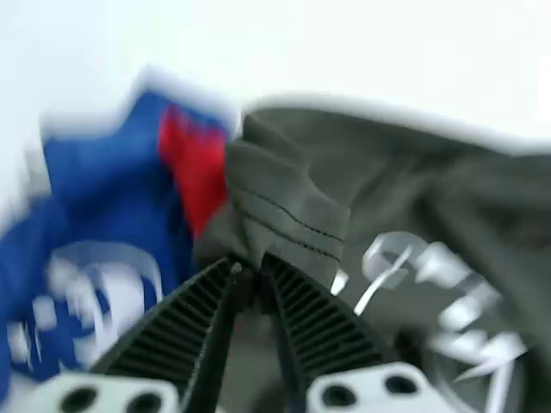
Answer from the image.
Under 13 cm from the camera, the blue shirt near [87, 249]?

no

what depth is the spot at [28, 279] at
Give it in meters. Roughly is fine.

about 0.24 m

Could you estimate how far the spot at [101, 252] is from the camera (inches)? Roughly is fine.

about 10 in

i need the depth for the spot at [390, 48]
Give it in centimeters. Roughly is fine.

about 28 cm

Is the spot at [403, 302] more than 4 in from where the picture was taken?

yes

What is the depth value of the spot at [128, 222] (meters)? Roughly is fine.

about 0.25 m

